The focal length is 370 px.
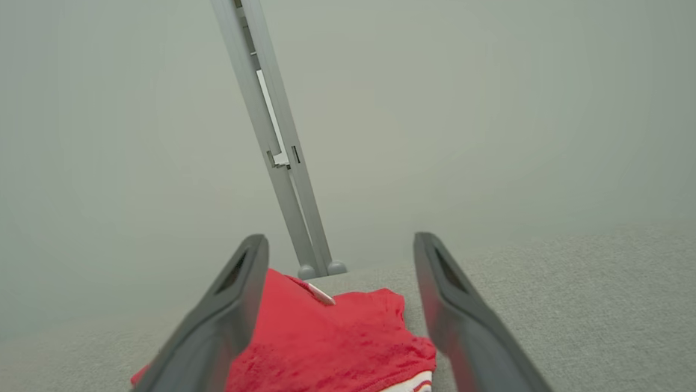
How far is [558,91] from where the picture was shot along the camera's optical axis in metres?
0.67

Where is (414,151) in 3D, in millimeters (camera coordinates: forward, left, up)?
(717, -128, 84)

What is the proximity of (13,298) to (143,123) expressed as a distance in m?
0.63

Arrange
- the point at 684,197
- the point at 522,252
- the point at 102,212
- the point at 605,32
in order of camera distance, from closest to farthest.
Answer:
the point at 522,252 → the point at 605,32 → the point at 684,197 → the point at 102,212

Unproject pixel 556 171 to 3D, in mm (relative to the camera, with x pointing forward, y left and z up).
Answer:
(715, -392, 45)

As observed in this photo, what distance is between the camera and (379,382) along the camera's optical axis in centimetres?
25.4

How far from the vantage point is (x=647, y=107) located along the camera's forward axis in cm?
67.3

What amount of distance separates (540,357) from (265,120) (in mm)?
601

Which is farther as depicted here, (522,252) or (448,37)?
(448,37)

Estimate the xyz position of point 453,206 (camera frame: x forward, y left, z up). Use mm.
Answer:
(746, -211, -21)

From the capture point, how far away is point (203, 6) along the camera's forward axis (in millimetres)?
663

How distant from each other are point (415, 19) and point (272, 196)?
422 millimetres

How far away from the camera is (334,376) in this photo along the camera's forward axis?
257 millimetres

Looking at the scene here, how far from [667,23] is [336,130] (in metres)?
0.58

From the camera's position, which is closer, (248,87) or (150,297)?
(248,87)

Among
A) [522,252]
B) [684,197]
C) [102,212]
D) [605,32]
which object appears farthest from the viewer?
[102,212]

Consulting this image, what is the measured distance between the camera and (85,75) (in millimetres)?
708

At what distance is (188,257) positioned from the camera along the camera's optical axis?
0.82 metres

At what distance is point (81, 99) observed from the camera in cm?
72.3

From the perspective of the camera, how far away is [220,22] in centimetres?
67.1

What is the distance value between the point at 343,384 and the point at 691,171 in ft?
2.63

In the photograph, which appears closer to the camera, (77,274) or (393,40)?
(393,40)

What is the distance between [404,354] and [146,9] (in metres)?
0.73
